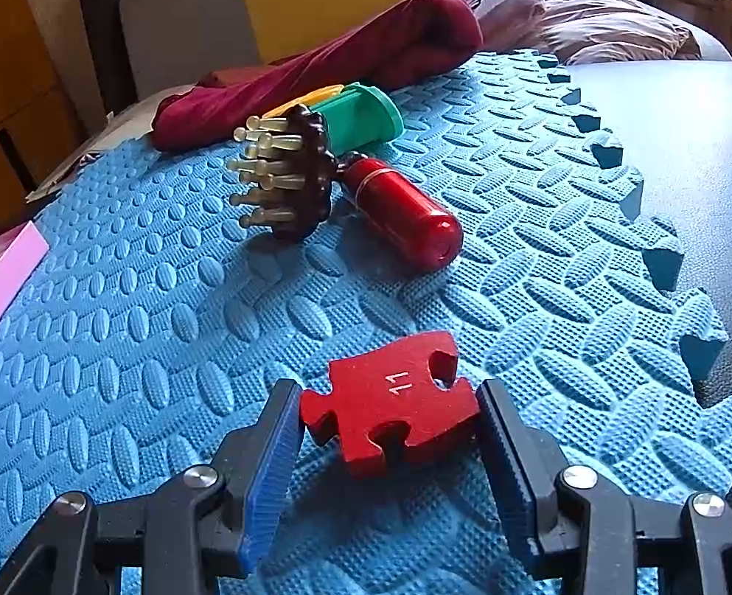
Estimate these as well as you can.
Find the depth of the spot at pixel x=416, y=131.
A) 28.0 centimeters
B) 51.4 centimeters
A)
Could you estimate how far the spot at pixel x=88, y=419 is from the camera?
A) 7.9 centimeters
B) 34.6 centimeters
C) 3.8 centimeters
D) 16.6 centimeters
D)
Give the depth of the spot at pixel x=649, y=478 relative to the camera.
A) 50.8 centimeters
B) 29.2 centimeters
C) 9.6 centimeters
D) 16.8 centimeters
C)
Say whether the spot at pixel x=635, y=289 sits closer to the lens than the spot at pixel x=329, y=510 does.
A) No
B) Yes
A)
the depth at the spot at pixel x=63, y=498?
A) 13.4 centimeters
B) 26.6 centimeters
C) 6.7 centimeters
C)
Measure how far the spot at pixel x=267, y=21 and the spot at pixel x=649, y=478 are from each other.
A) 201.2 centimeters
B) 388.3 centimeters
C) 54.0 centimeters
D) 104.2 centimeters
D)
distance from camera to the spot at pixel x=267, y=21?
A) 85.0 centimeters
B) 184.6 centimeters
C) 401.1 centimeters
A)
